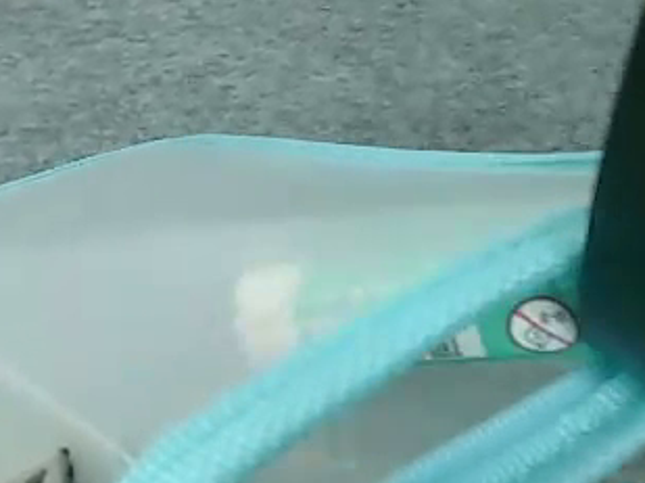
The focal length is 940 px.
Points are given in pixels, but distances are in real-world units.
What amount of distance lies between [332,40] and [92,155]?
0.402 feet

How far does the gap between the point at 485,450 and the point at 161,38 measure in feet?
0.972

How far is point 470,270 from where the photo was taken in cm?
13.4

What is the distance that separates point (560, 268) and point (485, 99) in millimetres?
243

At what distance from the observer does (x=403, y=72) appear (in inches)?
15.17

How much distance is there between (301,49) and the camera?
395 mm

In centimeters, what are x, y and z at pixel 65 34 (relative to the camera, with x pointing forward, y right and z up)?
(39.2, -10.7, 8.7)

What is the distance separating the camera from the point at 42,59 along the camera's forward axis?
37.7cm

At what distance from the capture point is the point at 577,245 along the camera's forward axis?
13.8 centimetres

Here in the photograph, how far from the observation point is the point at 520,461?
135 millimetres

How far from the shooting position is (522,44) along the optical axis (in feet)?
1.329

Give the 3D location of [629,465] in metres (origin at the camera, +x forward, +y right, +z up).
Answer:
(0.247, 0.076, -0.056)

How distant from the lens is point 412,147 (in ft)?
1.141

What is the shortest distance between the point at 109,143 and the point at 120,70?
4.9 cm

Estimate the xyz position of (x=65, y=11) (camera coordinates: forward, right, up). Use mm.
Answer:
(407, -111, 100)

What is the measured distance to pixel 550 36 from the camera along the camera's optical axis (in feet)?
1.350

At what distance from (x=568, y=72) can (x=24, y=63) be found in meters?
0.215
